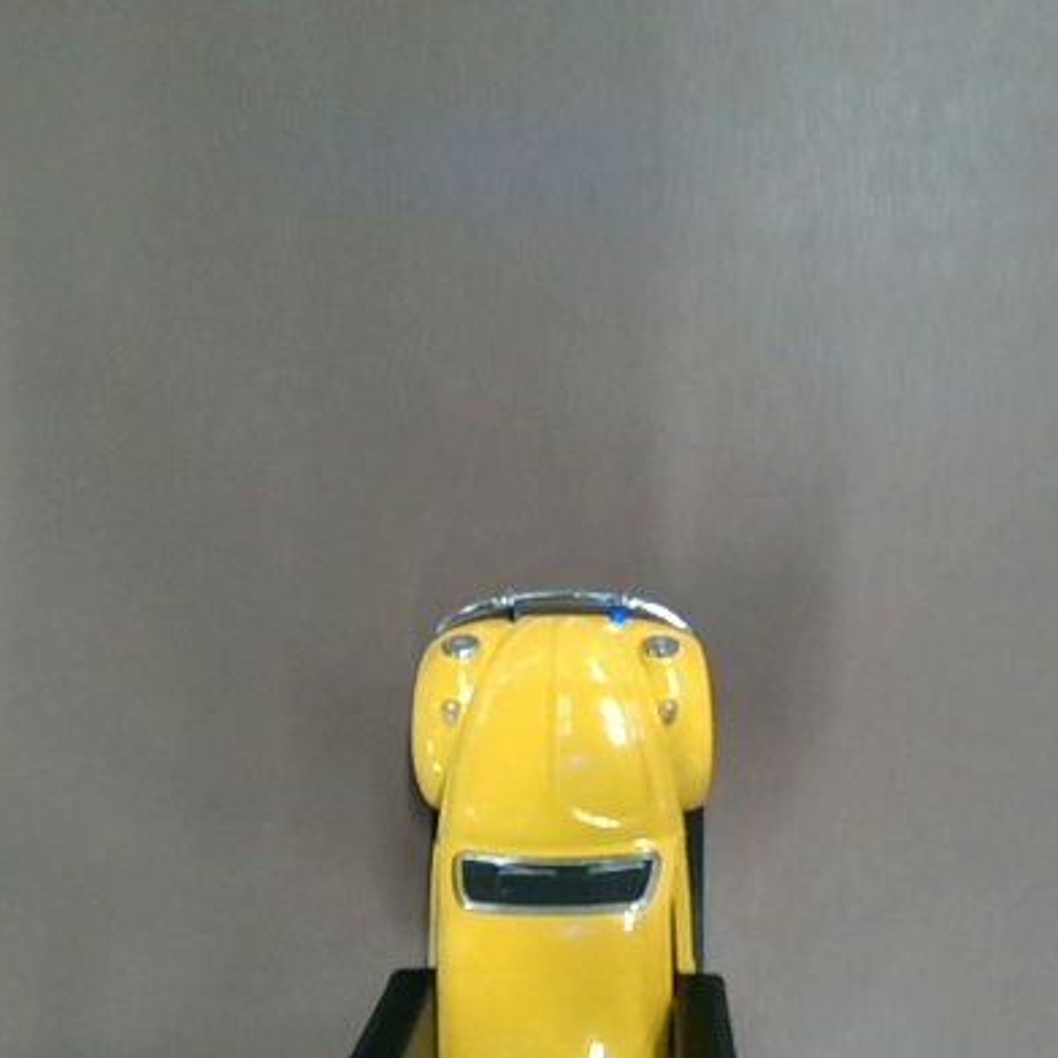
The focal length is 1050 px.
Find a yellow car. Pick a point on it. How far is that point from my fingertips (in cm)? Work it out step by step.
Where the fingertips would meet: at (562, 1034), depth: about 16.4 cm
Yellow car: at (561, 702), depth: about 15.0 cm
Forward = object depth - fingertip depth = 15.0 - 16.4 = -1.4 cm
Right of the fingertips: about 0.1 cm
Down from the fingertips: about -5.3 cm
Total distance = sqrt(forward^2 + right^2 + down^2) = sqrt((-1.4)^2 + 0.1^2 + (-5.3)^2) = 5.5 cm
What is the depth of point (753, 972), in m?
0.183
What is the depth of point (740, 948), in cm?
18.3
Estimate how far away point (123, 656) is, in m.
0.179
